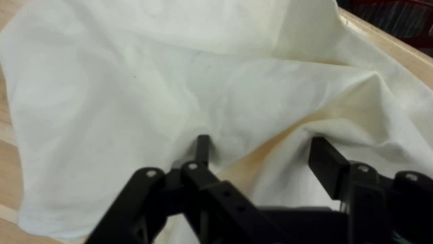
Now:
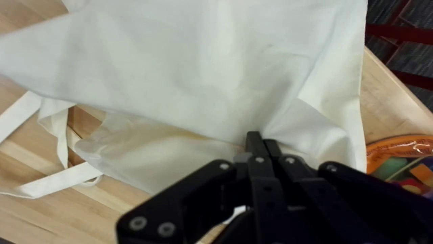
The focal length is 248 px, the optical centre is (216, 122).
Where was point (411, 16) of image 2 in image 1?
out of view
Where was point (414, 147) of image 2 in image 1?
out of view
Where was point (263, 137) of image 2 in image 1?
moved
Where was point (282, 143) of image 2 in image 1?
moved
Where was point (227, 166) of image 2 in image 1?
on the gripper
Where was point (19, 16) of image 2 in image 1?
out of view
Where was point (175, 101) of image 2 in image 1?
out of view
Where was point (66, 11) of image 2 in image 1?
out of view
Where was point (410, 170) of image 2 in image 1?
out of view
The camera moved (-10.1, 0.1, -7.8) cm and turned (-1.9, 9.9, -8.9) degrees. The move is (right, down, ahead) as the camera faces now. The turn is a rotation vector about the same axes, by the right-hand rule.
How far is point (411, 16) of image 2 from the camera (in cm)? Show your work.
Same point in image 1: out of view, so can't triangulate
Estimated depth ≈ 110.7 cm
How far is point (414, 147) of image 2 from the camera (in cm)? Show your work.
Same point in image 1: out of view, so can't triangulate
Estimated depth ≈ 34.2 cm
